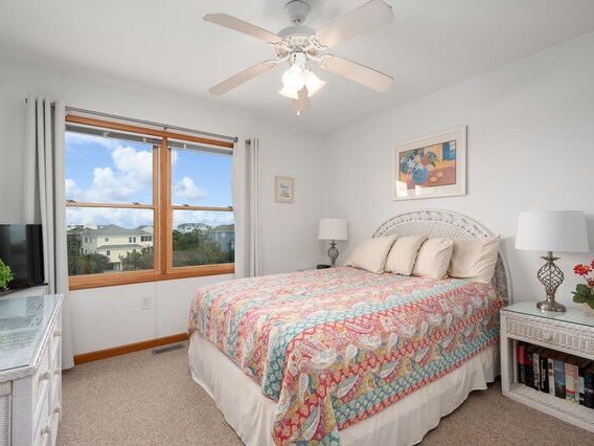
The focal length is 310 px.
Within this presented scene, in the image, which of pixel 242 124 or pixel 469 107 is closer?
pixel 469 107

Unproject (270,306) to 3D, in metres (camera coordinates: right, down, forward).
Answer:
(-0.17, 0.51, 1.91)

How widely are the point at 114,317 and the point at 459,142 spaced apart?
12.5 feet

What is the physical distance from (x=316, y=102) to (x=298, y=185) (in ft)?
4.07

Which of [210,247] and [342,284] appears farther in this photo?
[210,247]

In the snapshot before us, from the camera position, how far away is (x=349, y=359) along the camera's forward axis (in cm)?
148

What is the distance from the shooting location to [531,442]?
1796 millimetres

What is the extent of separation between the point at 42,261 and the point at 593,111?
4406 millimetres

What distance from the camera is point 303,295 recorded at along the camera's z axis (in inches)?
85.7

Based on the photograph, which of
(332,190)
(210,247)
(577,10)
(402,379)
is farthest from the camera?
(332,190)

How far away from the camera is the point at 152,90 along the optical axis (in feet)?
10.5

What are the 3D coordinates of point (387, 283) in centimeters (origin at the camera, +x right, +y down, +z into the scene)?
(75, 50, 256)

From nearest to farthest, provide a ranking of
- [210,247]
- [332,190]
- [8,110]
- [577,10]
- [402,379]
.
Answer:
[402,379], [577,10], [8,110], [210,247], [332,190]

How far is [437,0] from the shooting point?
6.27 feet

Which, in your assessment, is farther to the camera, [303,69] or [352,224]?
[352,224]

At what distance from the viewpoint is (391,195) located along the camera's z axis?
369 centimetres

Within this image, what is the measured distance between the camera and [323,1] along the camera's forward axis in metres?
1.90

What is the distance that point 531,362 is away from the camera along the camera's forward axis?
7.56 feet

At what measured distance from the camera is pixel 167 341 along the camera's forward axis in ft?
10.9

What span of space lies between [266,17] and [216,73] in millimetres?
918

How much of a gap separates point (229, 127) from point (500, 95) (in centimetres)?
280

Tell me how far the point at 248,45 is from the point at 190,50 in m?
0.47

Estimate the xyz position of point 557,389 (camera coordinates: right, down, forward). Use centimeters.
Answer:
(182, 116, 216)
